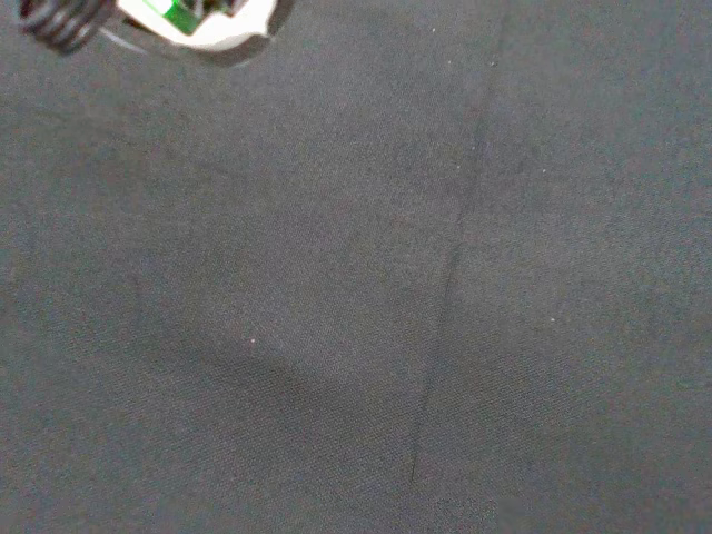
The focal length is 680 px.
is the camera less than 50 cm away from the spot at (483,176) Yes
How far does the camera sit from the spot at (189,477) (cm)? 18.3 cm
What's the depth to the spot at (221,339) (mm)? 200 mm
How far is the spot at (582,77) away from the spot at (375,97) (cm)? 8.7 cm
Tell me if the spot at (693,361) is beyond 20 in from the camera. No
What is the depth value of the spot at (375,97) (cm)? 24.6 cm
